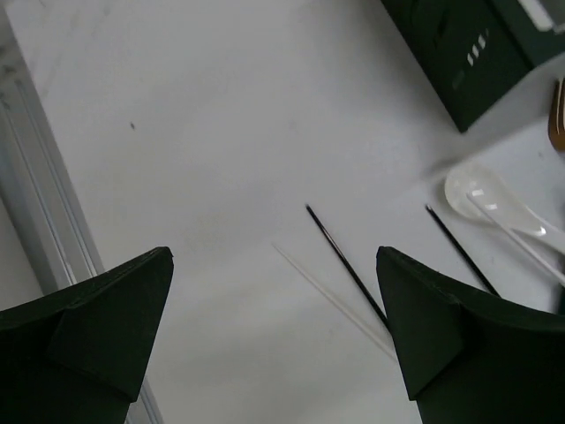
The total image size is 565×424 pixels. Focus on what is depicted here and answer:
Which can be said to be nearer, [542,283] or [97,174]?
[542,283]

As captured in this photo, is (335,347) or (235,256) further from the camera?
(235,256)

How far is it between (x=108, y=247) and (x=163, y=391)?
0.528ft

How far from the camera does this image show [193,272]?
0.344m

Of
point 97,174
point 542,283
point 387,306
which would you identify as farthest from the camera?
point 97,174

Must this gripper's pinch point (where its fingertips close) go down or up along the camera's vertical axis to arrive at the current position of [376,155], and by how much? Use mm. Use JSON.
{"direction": "up", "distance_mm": 70}

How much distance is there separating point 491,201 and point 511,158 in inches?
1.54

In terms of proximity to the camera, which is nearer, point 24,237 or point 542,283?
point 542,283

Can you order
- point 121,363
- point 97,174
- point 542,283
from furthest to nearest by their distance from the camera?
point 97,174, point 542,283, point 121,363

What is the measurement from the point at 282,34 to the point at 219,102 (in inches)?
3.51

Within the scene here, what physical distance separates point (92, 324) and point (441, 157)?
285mm

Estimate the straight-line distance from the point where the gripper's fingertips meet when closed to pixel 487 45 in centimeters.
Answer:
16.8

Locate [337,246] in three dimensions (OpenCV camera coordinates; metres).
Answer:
(0.047, 0.027, 0.312)

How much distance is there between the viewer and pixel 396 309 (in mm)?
123

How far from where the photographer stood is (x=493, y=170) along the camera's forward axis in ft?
0.927

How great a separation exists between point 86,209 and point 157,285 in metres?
0.296

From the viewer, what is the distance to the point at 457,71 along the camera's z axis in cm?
23.9

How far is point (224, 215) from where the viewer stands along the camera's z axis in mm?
338

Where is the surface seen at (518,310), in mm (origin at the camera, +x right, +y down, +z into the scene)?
(53, 21, 78)

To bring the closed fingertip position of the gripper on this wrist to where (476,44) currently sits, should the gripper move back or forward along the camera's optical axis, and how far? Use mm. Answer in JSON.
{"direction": "forward", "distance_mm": 51}

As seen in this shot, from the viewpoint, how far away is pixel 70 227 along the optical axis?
399mm

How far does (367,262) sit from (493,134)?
149 millimetres

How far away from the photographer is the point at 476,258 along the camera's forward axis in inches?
11.22

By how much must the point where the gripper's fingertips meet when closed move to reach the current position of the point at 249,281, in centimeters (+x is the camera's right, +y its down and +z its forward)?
(-2.8, 4.5, 18.1)

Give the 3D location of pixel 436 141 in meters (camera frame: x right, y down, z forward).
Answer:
(0.129, -0.064, 0.294)

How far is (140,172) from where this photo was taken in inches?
14.19

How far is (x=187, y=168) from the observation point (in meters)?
0.348
